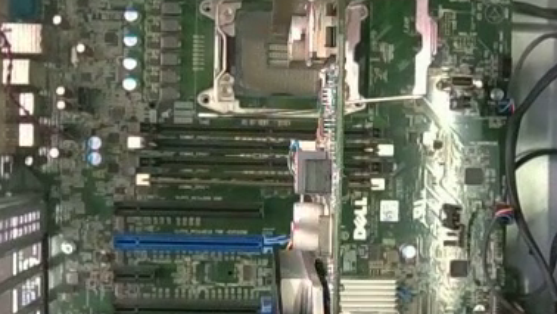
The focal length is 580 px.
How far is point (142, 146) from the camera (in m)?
0.34
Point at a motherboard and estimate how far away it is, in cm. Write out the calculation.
Location: (184, 126)
Endpoints: (27, 159), (498, 159)
Apparent size = 498 - 27 = 471 px
True size ≈ 28.9 cm
Depth = focal length * true size / apparent size = 580 * 28.9 / 471 = 35.6 cm
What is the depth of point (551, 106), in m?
0.38
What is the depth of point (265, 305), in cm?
35.4
